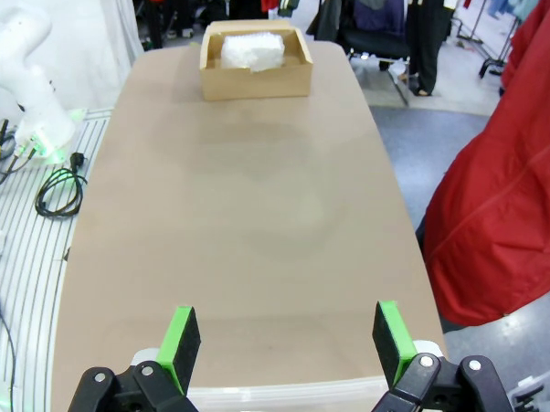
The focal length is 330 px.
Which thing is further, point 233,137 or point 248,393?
point 233,137

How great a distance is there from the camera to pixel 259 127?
67.6 centimetres

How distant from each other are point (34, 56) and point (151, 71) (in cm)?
136.2

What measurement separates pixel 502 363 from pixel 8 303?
1903 millimetres

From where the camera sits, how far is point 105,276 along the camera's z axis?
1.561ft

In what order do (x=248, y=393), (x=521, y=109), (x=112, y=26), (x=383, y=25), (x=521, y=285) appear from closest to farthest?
(x=248, y=393) < (x=521, y=109) < (x=521, y=285) < (x=112, y=26) < (x=383, y=25)

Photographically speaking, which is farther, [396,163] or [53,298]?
[396,163]

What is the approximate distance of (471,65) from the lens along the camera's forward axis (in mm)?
2733

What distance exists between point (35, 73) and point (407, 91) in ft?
7.835

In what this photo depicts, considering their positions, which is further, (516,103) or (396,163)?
(396,163)

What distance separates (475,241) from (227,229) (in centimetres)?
44.2

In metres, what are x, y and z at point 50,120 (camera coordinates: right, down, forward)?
(-0.615, -0.241, 0.745)

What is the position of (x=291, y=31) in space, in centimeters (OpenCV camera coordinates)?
(4.2, -44.8, 77.2)

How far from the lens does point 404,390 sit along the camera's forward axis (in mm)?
77

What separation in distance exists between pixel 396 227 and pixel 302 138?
258mm

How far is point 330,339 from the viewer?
433 mm

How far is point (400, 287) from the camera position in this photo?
479 mm

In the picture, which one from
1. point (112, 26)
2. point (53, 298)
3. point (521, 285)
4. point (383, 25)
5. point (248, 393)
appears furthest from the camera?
point (383, 25)

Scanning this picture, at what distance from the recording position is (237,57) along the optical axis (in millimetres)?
730

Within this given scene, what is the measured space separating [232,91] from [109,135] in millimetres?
292

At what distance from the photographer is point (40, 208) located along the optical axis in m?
0.690

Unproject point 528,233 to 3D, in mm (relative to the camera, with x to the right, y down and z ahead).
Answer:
(414, 41, 430)

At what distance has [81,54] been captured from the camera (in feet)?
5.146
